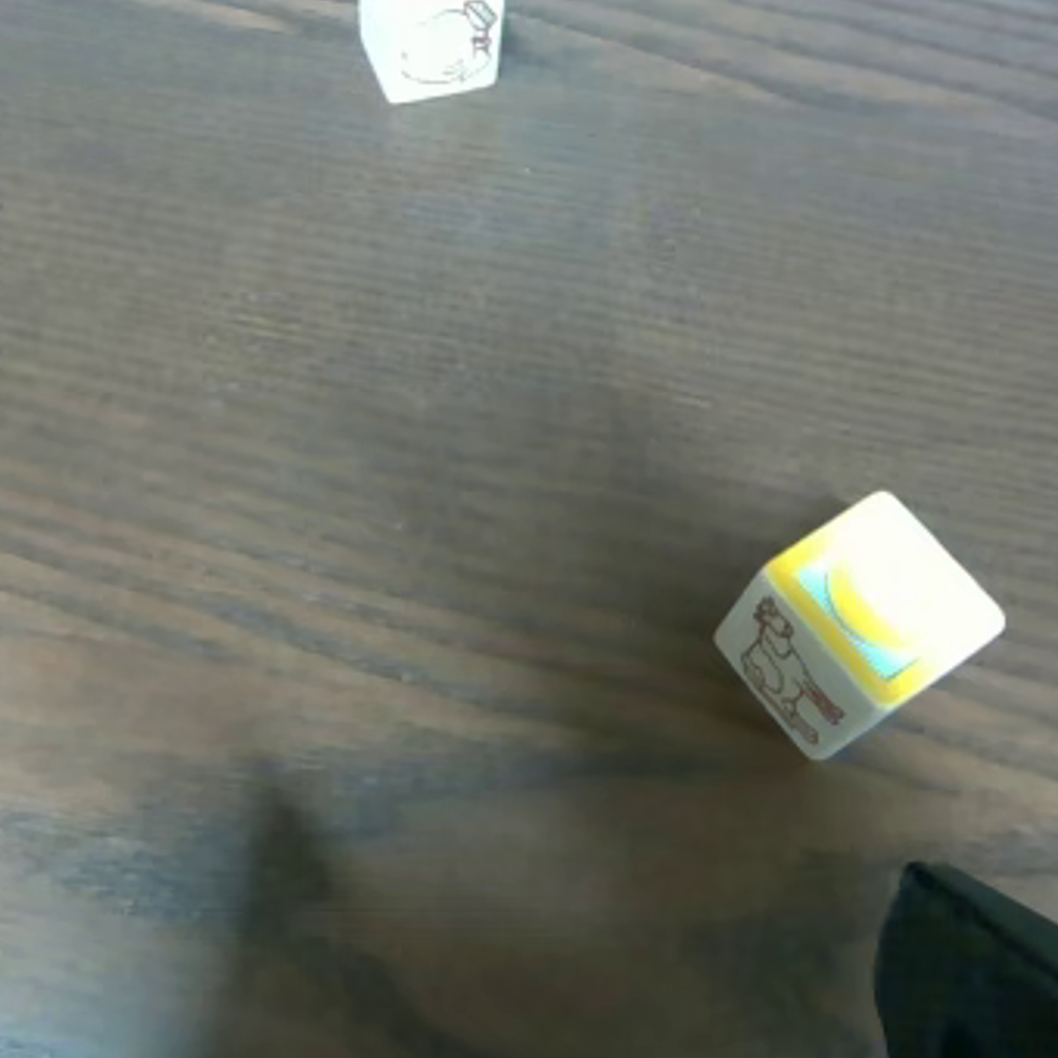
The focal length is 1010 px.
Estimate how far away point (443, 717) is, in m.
0.188
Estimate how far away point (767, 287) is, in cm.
23.5
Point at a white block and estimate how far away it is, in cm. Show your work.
Location: (860, 617)
Edges: (755, 692), (948, 550)
Size in pixels = √((948 − 755)² + (692 − 550)²) = 240 px
Real size ≈ 4.1 cm
Depth = focal length × real size ÷ size in pixels = 1010 × 4.1 ÷ 240 = 17.3 cm
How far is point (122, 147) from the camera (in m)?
0.253
